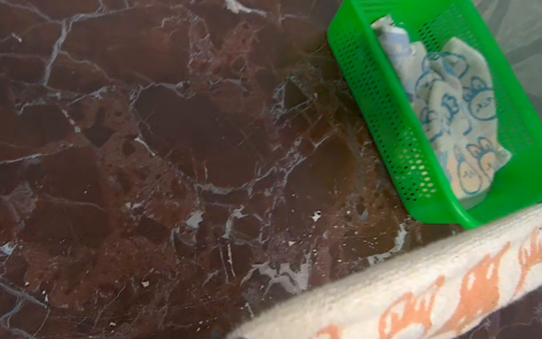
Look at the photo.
1. How far into the scene is the spot at pixel 463,38, counting from the camera in metres? Reply in plain English.
It's about 0.656 metres away.
2. How far back from the lens is the spot at pixel 126,0 in metres? Reply in plain English.
0.448 metres.
3. Range to the spot at pixel 333,208 in metres? Reply in plain English.
Roughly 0.508 metres.
4. Can you measure the spot at pixel 463,38 to the spot at pixel 126,0 in metres? Reply in plain English.
0.529 metres
